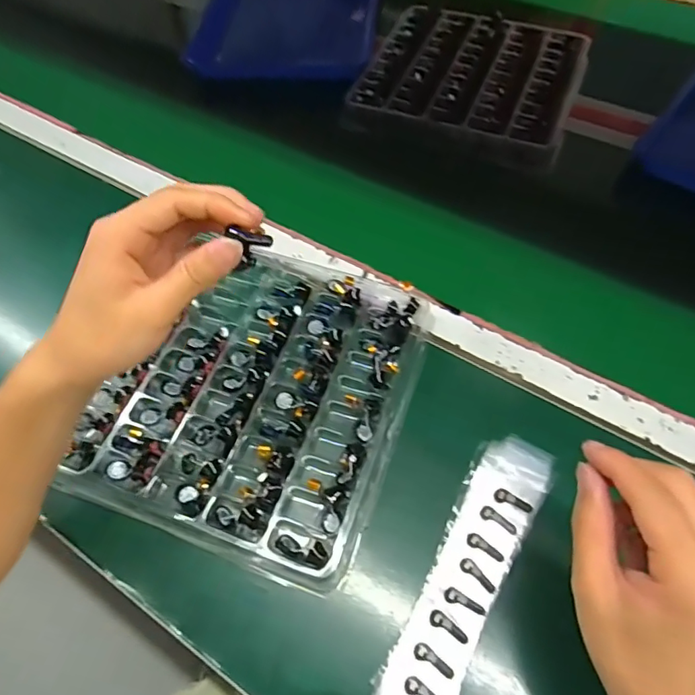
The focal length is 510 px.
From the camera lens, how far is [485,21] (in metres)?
0.69

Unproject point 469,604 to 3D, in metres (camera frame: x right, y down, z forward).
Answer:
(0.081, 0.170, 0.335)

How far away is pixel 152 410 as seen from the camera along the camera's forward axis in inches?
15.83

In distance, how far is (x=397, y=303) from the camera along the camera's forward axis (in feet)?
1.47

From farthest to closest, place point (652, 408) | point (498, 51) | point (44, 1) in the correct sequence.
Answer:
point (44, 1), point (498, 51), point (652, 408)

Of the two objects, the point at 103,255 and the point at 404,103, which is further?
the point at 404,103

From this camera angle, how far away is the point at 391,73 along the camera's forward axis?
0.64m

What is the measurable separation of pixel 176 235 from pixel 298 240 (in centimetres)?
22.0

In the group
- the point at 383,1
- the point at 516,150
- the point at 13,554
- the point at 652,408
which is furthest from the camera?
the point at 383,1

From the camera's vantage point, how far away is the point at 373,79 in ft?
2.07

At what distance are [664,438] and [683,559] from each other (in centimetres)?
20.8

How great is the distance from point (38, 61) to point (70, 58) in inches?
3.26

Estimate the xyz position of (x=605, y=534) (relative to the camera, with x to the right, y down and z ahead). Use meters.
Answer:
(0.130, 0.095, 0.257)

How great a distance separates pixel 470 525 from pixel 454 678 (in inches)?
3.73

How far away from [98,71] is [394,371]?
1255 millimetres

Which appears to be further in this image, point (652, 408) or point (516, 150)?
point (516, 150)

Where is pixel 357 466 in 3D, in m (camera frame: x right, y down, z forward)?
(0.007, 0.088, 0.373)

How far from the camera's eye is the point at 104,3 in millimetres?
1152

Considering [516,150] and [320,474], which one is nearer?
[320,474]

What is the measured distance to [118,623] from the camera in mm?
561

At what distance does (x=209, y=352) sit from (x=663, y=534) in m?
0.34

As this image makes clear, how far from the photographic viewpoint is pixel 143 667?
555 millimetres

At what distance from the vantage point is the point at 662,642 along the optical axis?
23.1 centimetres
